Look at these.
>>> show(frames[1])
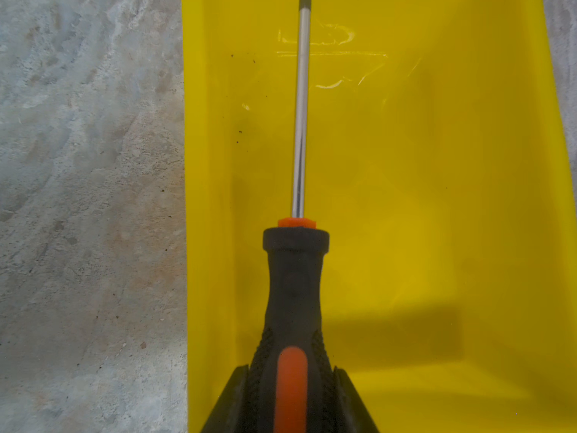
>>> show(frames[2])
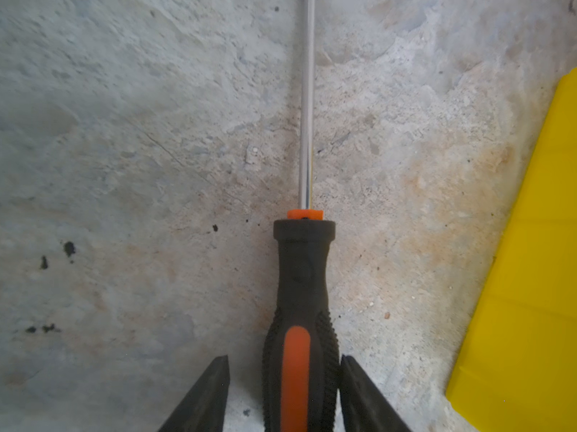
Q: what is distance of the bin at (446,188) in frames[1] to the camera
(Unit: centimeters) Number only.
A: 18
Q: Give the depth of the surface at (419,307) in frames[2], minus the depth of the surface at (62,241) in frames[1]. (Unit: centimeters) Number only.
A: -4
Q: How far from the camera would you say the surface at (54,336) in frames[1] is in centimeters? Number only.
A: 16
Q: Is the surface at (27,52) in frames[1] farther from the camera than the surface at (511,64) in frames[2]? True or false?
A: True.
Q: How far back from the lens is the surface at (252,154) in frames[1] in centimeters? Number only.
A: 19
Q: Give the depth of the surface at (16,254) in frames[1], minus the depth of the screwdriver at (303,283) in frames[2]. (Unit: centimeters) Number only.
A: 8
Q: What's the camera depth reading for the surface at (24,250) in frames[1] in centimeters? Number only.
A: 17
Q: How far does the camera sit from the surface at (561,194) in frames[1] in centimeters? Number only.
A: 12
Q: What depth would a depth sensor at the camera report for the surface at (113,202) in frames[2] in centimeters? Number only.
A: 9
